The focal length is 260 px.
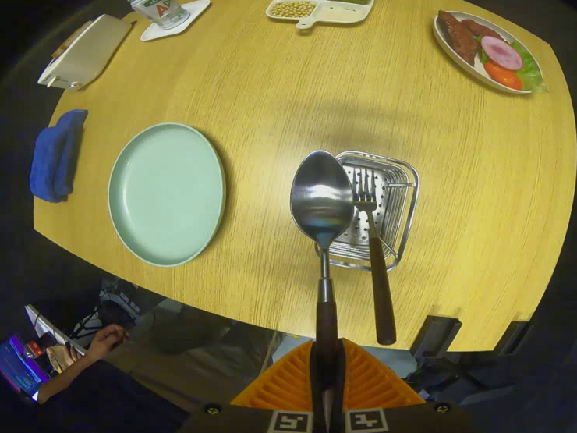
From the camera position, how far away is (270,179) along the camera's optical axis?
12.39 inches

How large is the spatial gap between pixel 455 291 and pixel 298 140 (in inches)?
12.44

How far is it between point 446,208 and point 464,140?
0.111 metres

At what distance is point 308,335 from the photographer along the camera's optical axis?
0.335 m

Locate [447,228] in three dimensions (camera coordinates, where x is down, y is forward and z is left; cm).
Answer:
(1.3, 28.1, -20.0)

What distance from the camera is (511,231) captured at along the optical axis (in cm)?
26.0

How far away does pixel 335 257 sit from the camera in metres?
0.313

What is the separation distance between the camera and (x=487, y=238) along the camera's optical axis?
0.270m

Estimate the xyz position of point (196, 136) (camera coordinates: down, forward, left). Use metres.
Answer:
(-0.121, 0.306, 0.123)

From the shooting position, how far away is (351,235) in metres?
0.290

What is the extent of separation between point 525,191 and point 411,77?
0.247m

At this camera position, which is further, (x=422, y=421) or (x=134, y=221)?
(x=134, y=221)

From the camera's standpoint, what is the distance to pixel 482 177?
0.263 metres

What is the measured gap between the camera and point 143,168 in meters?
0.337

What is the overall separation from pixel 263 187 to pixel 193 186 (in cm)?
9.8

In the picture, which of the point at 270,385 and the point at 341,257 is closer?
the point at 270,385

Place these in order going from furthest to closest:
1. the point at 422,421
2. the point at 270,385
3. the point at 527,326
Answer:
the point at 527,326
the point at 270,385
the point at 422,421

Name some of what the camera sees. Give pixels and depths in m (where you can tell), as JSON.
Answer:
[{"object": "wire cutlery holder", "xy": [380, 209]}, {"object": "spoon", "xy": [322, 200], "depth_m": 0.155}, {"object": "blue cloth", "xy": [56, 154]}, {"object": "table", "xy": [261, 92], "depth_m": 0.303}]
